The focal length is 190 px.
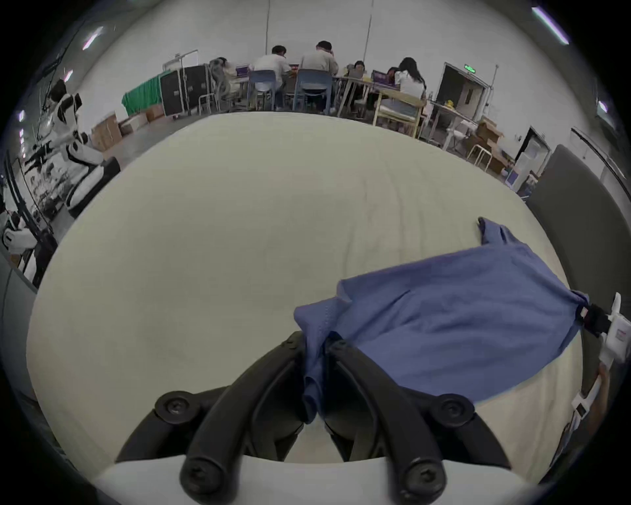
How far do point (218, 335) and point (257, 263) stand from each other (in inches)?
3.86

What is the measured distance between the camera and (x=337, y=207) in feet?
0.99

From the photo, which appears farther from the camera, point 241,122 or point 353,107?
point 353,107

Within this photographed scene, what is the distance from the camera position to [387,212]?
0.31 meters

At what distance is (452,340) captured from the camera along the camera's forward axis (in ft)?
0.53

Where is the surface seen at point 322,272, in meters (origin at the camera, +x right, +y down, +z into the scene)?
(0.009, 0.023, 0.227)

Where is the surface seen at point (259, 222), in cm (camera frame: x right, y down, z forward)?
(-8.4, -4.6, 26.8)

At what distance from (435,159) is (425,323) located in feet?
2.20

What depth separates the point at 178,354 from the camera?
0.15 metres

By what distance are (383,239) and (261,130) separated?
0.57 metres

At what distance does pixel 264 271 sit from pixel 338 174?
10.53 inches

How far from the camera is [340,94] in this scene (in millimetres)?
2222

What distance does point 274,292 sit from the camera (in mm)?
205

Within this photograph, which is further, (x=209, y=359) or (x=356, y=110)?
(x=356, y=110)

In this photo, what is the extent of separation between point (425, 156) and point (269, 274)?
685 millimetres

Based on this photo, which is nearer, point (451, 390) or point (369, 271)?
point (451, 390)

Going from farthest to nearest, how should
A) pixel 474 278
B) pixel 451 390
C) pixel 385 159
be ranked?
pixel 385 159 > pixel 474 278 > pixel 451 390

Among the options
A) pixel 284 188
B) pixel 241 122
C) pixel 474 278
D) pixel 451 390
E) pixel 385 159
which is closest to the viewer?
pixel 451 390

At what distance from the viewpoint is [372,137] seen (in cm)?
57.5

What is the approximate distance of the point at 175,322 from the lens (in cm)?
16.7

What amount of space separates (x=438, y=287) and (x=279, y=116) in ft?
2.93

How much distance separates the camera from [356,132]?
59.3cm

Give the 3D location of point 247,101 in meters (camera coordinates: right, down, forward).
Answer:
(-1.192, -2.683, 2.433)
